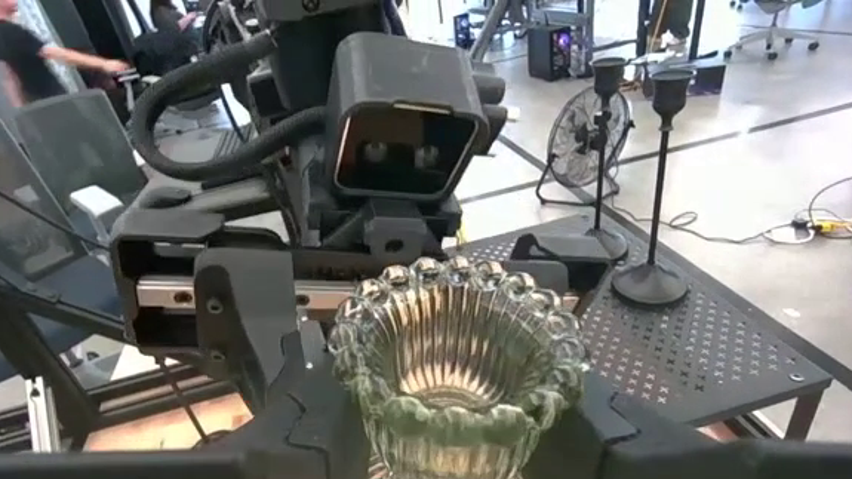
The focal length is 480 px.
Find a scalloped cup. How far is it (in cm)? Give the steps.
Location: (458, 349)
Edges: (372, 445), (534, 282)
Size in pixels = sqrt((534 - 372)^2 + (445 - 282)^2) = 230 px
Physical size: about 4.1 cm
Distance from the camera = focal length * physical size / size in pixels = 480 * 4.1 / 230 = 8.6 cm
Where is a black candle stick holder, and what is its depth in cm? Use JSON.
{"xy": [649, 283], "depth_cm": 46.3}
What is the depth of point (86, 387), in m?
0.667
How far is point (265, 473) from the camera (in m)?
0.039
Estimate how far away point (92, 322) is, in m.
0.558
